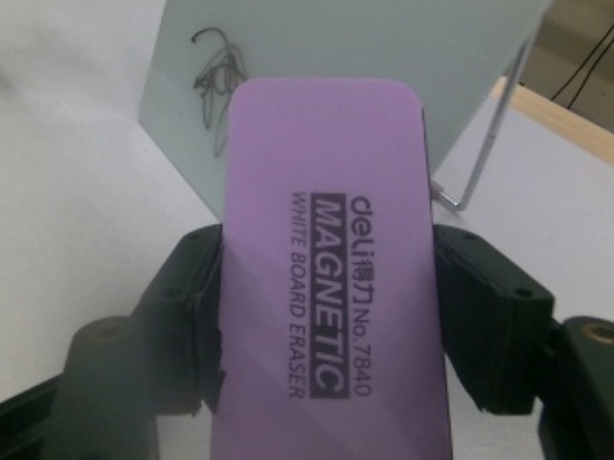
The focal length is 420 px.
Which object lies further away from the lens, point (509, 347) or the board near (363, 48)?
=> The board near (363, 48)
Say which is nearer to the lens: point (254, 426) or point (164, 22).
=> Point (254, 426)
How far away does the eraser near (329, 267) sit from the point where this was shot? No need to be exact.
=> 0.08 m
